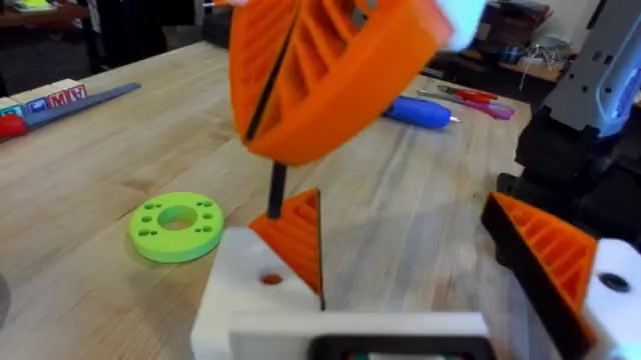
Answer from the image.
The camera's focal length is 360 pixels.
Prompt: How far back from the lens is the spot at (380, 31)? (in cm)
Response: About 7.9 centimetres.

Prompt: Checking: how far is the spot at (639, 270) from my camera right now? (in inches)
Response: About 4.5 inches.

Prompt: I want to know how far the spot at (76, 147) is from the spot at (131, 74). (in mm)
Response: About 257 millimetres.

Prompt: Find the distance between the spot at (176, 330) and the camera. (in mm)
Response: About 293 millimetres.

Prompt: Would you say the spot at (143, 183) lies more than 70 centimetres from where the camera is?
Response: No.

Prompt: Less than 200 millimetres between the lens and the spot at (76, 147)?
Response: No.

